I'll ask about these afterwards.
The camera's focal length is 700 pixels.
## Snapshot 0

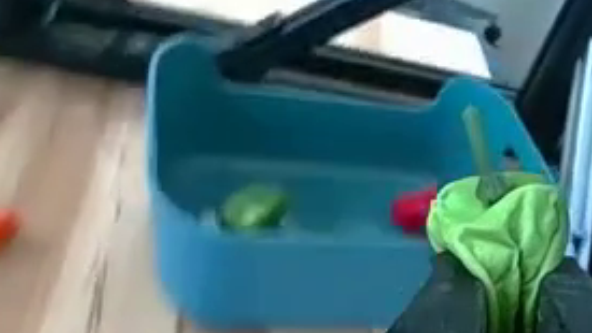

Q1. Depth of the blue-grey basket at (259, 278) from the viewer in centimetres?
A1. 30.4

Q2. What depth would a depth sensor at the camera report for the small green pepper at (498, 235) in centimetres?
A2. 9.6

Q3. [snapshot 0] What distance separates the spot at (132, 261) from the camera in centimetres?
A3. 36.8

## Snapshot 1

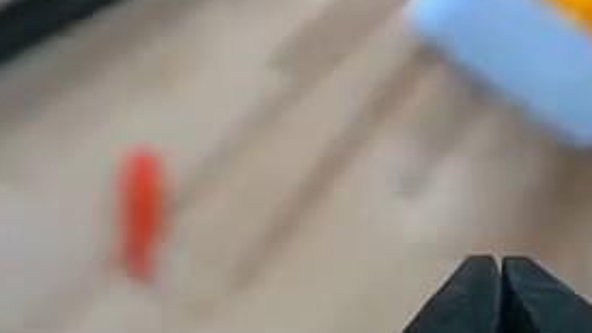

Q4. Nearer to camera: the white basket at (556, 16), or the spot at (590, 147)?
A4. white basket at (556, 16)

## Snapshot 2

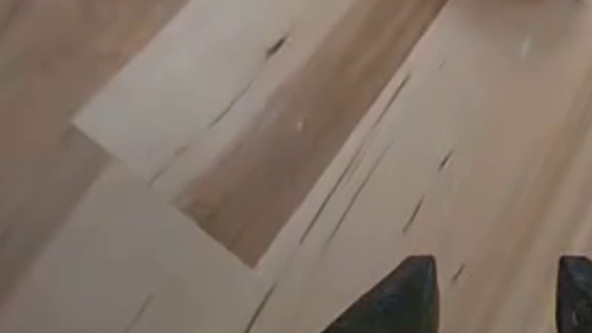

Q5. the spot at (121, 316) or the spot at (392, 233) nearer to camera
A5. spot at (121, 316)

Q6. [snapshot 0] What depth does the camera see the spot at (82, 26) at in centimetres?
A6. 47.6

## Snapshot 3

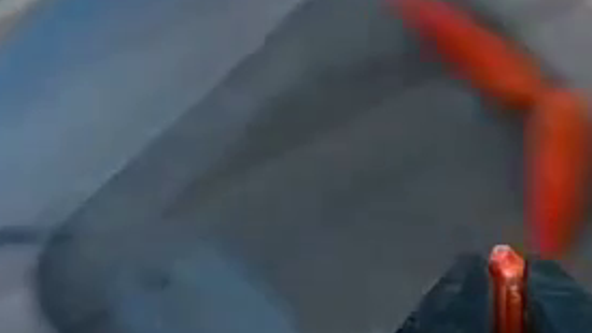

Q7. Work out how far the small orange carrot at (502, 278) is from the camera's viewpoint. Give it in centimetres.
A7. 9.2

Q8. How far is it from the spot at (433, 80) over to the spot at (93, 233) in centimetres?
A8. 12.2

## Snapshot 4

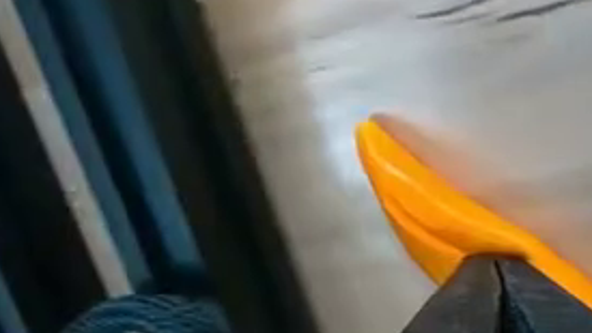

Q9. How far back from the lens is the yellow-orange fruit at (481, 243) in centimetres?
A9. 10.6

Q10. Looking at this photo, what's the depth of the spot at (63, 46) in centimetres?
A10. 12.4

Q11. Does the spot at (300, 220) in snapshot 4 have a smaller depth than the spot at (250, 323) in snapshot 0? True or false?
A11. true

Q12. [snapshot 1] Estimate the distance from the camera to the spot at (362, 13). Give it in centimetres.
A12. 44.5

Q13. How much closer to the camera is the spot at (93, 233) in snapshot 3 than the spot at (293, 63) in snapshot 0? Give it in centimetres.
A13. 26.4

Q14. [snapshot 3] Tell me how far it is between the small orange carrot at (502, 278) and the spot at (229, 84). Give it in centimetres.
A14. 16.3

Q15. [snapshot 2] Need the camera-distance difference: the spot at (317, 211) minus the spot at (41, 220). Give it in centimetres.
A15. 2.2

